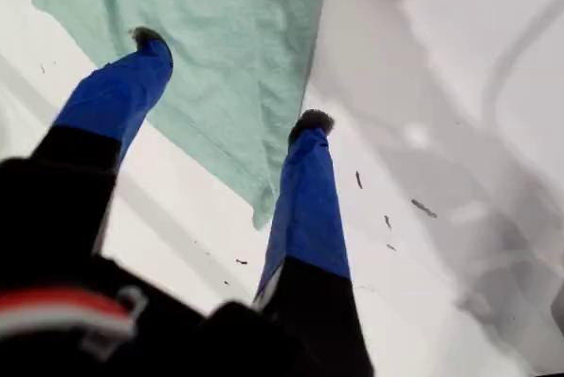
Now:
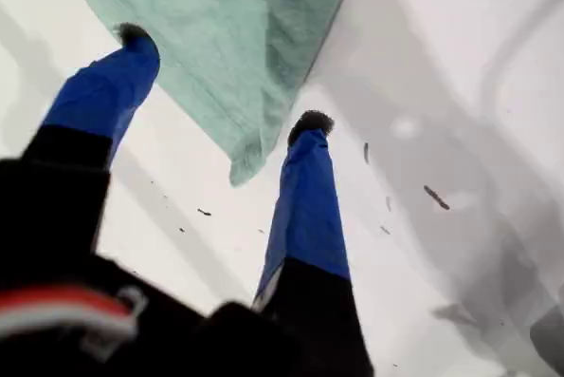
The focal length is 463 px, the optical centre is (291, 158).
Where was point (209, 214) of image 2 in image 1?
[246, 262]
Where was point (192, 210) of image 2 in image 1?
[232, 262]
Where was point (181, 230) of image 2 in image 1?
[226, 283]
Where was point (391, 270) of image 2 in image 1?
[404, 280]
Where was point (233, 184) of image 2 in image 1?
[257, 228]
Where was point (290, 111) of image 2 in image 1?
hidden
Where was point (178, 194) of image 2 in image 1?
[216, 248]
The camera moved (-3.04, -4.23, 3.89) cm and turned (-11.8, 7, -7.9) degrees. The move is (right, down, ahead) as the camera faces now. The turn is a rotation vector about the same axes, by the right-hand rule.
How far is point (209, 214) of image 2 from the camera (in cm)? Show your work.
Match in image 1: (246, 262)
Lens distortion: small
Corrected for the turn = (246, 262) rotated by (11.8, -7, 7.9) degrees = (182, 155)
Disparity in y = 155 − 214 = -59 px
Pixels from centre = 155 − 158 = -3 px
Depth = (focal length × move down − pixels from centre × move ahead) ÷ disparity = (463 × (-4.23) − (-3) × 3.89) ÷ (-59) = (-1958.49 − (-11.67)) ÷ (-59) = -1946.82 ÷ (-59) = 33.0 cm
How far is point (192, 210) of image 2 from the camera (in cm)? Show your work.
Match in image 1: (232, 262)
Lens distortion: small
Corrected for the turn = (232, 262) rotated by (11.8, -7, 7.9) degrees = (168, 154)
Disparity in y = 154 − 210 = -56 px
Pixels from centre = 154 − 158 = -4 px
Depth = (focal length × move down − pixels from centre × move ahead) ÷ disparity = (463 × (-4.23) − (-4) × 3.89) ÷ (-56) = (-1958.49 − (-15.56)) ÷ (-56) = -1942.93 ÷ (-56) = 34.7 cm
